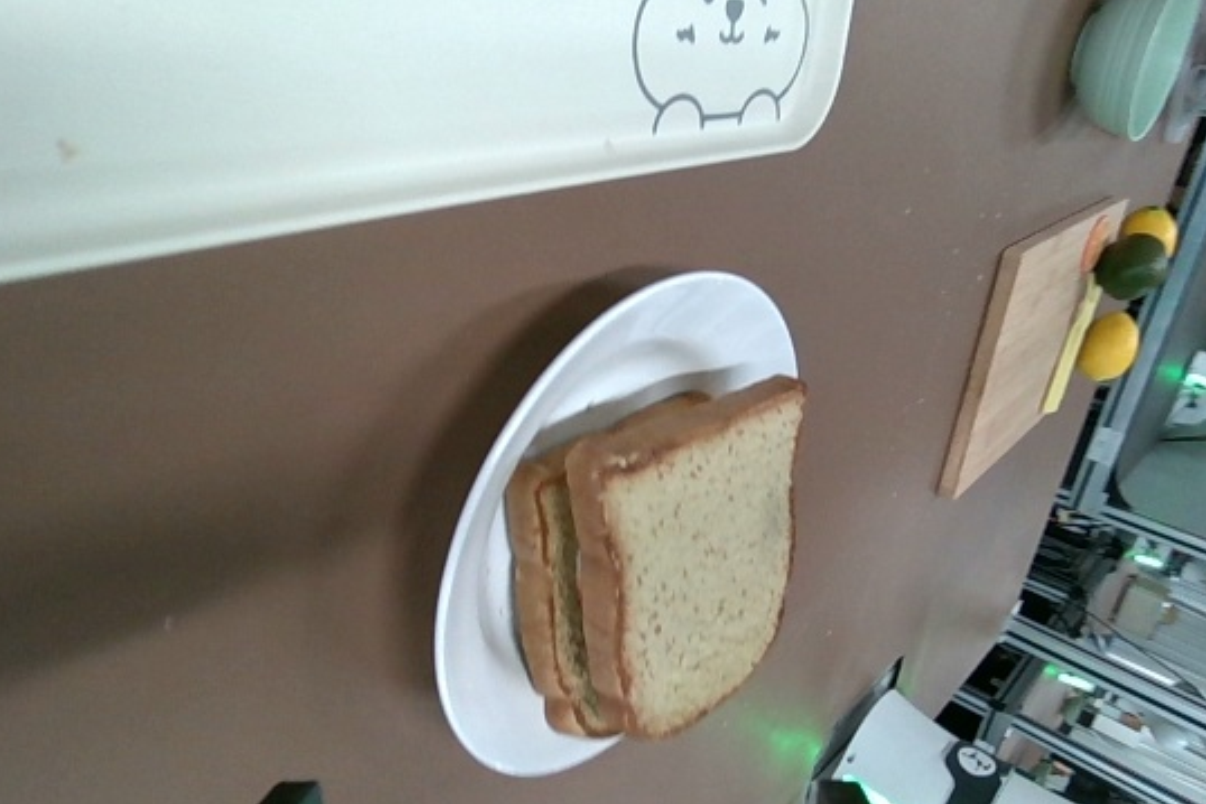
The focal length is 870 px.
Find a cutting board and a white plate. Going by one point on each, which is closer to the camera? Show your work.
Cutting board: pixel (1038, 285), depth ≈ 77.0 cm
White plate: pixel (700, 330), depth ≈ 36.0 cm
Compare the depths: 36.0 < 77.0
Answer: white plate
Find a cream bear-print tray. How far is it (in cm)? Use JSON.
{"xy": [122, 95], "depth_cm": 18.6}
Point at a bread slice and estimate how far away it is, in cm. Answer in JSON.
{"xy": [680, 498], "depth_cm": 32.8}
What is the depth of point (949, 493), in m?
0.818
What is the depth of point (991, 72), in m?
0.549
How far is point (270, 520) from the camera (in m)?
0.257
